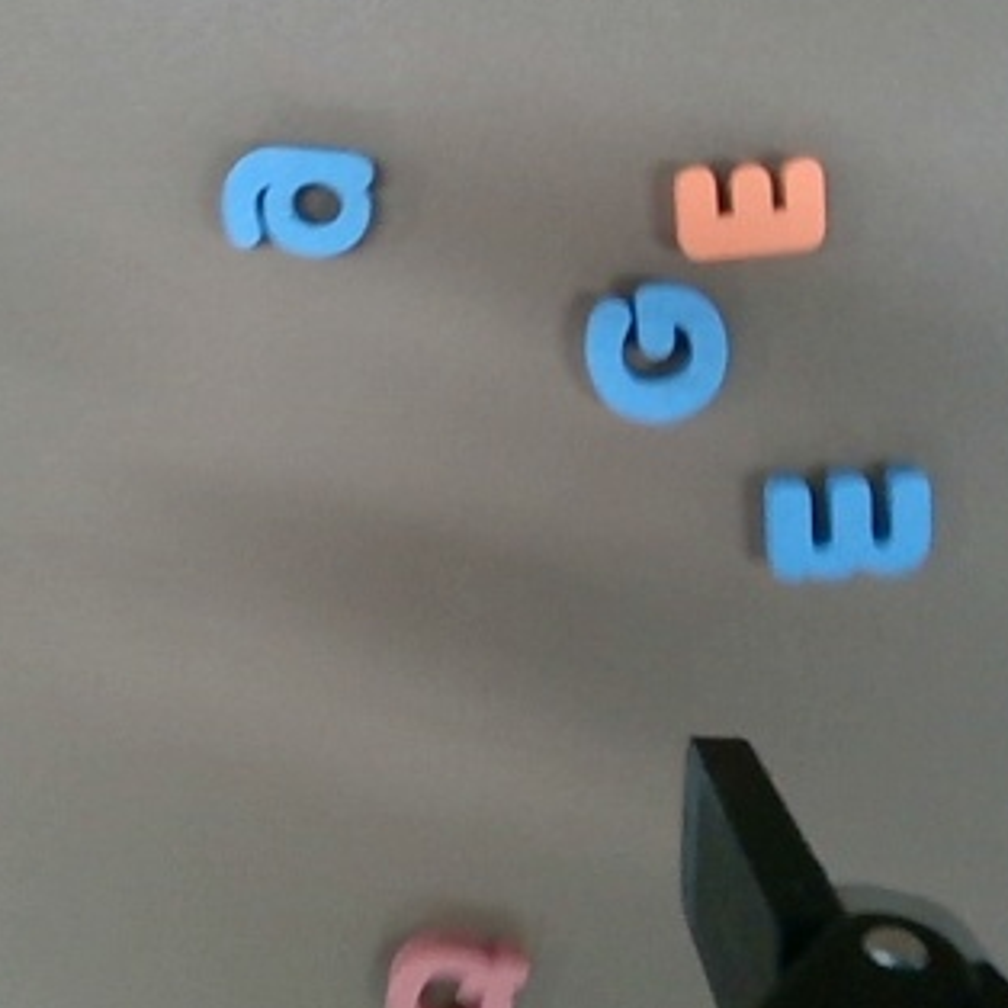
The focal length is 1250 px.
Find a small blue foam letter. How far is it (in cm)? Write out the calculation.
Location: (271, 181)
Edge pixels: (222, 195), (370, 206)
Size in the image = √((370 − 222)² + (206 − 195)²) = 148 px
Actual size ≈ 3.3 cm
Distance = focal length × actual size / size in the image = 1250 × 3.3 / 148 = 27.9 cm
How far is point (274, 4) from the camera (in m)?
0.279
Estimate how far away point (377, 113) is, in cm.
28.3
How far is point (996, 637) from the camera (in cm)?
30.2
